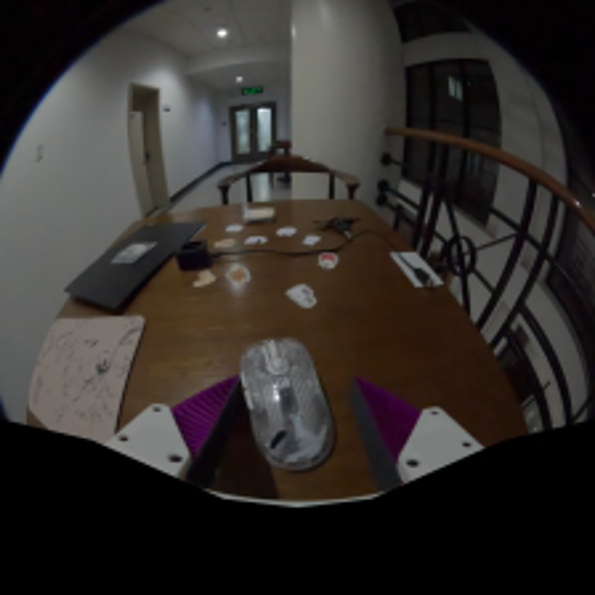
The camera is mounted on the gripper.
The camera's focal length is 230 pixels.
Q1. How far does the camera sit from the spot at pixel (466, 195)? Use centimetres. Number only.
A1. 328.2

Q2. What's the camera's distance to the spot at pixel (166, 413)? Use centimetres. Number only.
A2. 9.2

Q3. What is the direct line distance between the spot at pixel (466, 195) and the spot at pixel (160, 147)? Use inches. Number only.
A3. 213.3

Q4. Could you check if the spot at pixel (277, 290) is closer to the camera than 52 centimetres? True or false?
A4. true

